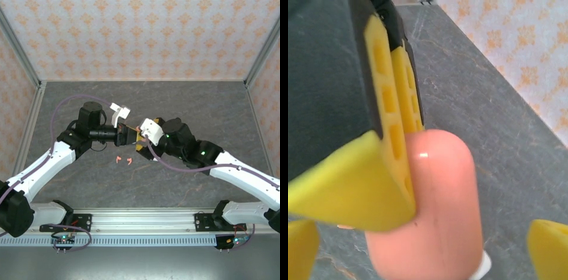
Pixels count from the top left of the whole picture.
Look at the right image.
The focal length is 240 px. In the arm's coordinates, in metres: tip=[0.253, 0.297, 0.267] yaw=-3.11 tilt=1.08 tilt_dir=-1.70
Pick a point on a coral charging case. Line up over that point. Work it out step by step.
Coral charging case: at (437, 204)
Where the gripper would land: (423, 230)
Error right in the picture ≈ -0.001 m
Error up in the picture ≈ 0.003 m
Picture right, in the arm's axes = (cos(yaw), sin(yaw)) = (cos(-3.11), sin(-3.11)) = (-1.000, -0.032)
Picture up, in the arm's axes = (-sin(yaw), cos(yaw)) = (0.032, -1.000)
Move = error right · picture right + error up · picture up = -0.001 · (-1.000, -0.032) + 0.003 · (0.032, -1.000) = (0.001, -0.003) m
New position = tip + move = (0.253, 0.297) + (0.001, -0.003) = (0.254, 0.294) m
Distance to move = √(0.001² + (-0.003)²) = 0.003 m
Lined up before moving (within 0.02 m)? 0.003 < 0.02, so yes
